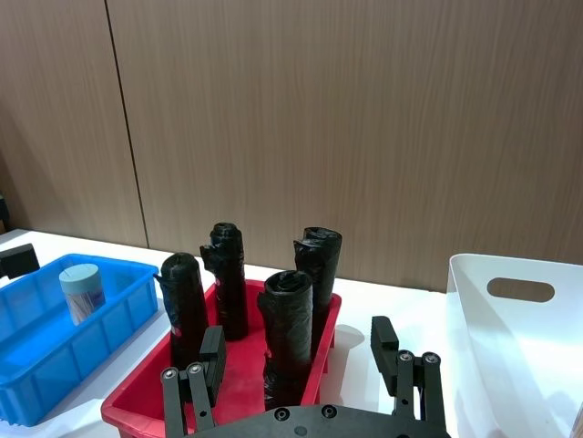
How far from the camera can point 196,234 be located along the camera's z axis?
2.334ft

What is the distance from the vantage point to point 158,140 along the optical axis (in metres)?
0.66

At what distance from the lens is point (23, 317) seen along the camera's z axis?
50.9 centimetres

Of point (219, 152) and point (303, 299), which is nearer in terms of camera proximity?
point (303, 299)

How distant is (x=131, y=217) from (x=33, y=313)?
10.66 inches

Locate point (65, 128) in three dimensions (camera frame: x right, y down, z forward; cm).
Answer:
(-45.3, -18.4, 71.7)

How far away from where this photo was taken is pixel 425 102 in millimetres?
498

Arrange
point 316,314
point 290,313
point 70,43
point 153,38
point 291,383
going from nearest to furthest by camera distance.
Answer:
point 290,313 → point 291,383 → point 316,314 → point 153,38 → point 70,43

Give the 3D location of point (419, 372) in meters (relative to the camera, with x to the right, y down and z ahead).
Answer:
(0.049, 0.057, 0.134)

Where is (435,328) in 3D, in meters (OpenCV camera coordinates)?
(0.207, 0.155, 0.506)

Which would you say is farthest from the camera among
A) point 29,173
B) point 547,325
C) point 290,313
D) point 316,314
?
point 29,173

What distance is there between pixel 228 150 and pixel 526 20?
0.46m

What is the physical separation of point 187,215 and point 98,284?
9.12 inches

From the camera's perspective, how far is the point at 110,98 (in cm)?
66.1

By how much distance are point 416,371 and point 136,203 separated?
2.306 ft

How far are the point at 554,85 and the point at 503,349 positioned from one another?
340 millimetres

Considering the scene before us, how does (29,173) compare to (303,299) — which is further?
(29,173)

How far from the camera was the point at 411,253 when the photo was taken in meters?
0.59

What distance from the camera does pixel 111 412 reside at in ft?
0.98

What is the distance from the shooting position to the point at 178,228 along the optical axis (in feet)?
2.36

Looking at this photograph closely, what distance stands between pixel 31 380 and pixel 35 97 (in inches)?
23.43

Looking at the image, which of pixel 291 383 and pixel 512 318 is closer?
pixel 291 383

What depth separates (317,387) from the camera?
32.7cm
